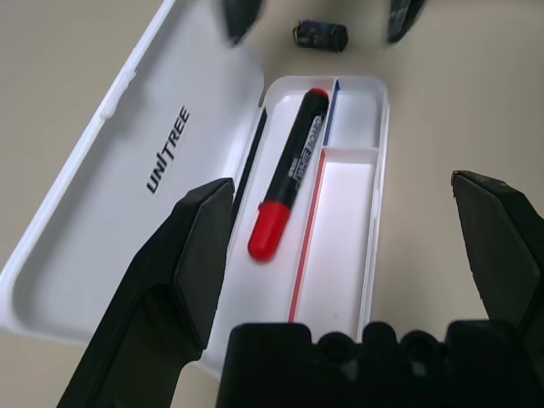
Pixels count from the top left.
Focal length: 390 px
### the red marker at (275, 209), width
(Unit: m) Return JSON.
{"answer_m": 0.017}

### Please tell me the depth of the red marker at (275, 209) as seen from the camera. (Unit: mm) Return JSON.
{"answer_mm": 222}

